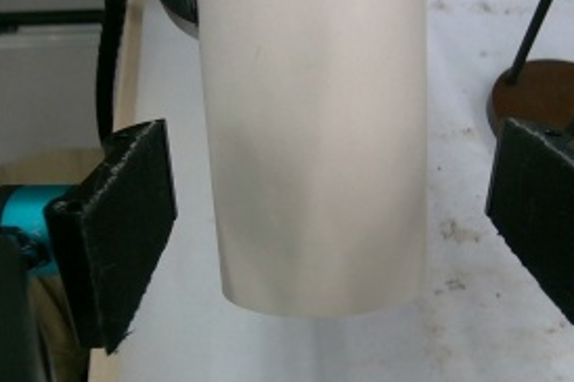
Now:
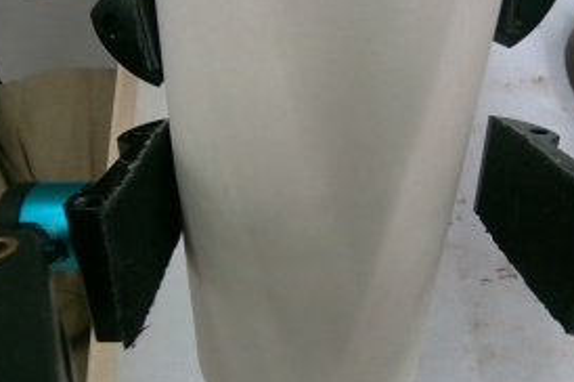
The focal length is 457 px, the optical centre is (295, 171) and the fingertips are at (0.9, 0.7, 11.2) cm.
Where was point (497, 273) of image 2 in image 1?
[448, 285]
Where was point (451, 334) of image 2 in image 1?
[413, 338]
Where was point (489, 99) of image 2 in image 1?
[431, 148]
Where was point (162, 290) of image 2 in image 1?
[148, 297]
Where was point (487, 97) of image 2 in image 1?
[430, 145]
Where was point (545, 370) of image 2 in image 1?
[495, 362]
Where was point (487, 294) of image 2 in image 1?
[440, 303]
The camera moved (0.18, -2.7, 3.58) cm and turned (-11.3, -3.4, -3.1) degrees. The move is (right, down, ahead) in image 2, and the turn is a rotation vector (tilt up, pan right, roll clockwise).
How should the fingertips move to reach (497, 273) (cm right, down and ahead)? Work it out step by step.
In image 1: (448, 285)
Lens distortion: small
Corrected for the turn = (448, 285) rotated by (11.3, 3.4, 3.1) degrees = (470, 203)
Parallax in y = 203 - 273 = -70 px
Pixels from centre = 203 - 171 = 32 px
Depth = (focal length * move down - pixels from centre * move ahead) / parallax = (457 * (-2.7) - 32 * 3.58) / (-70) = (-1233.9 - 114.56) / (-70) = -1348.46 / (-70) = 19.3 cm
Right of the camera = (x - centre x) * depth / focal length = (497 - 295) * 19.3 / 457 = 8.5 cm
Down from the camera = (y - centre y) * depth / focal length = (273 - 171) * 19.3 / 457 = 4.3 cm
From the fingertips = (right, down, depth) - fingertips = (8.5, 4.3, 19.3) - (0.9, 0.7, 11.2) = (7.6, 3.6, 8.1) cm
Would closing now pinch that exact spot? no
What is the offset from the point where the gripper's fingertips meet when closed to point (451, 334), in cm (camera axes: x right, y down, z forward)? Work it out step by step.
In image 1: (413, 338)
Lens distortion: small
Corrected for the turn = (413, 338) rotated by (11.3, 3.4, 3.1) degrees = (429, 250)
Parallax in y = 250 - 334 = -84 px
Pixels from centre = 250 - 171 = 79 px
Depth = (focal length * move down - pixels from centre * move ahead) / parallax = (457 * (-2.7) - 79 * 3.58) / (-84) = (-1233.9 - 282.82) / (-84) = -1516.72 / (-84) = 18.1 cm
Right of the camera = (x - centre x) * depth / focal length = (451 - 295) * 18.1 / 457 = 6.2 cm
Down from the camera = (y - centre y) * depth / focal length = (334 - 171) * 18.1 / 457 = 6.5 cm
From the fingertips = (right, down, depth) - fingertips = (6.2, 6.5, 18.1) - (0.9, 0.7, 11.2) = (5.3, 5.8, 6.9) cm
Would closing now pinch that exact spot? no
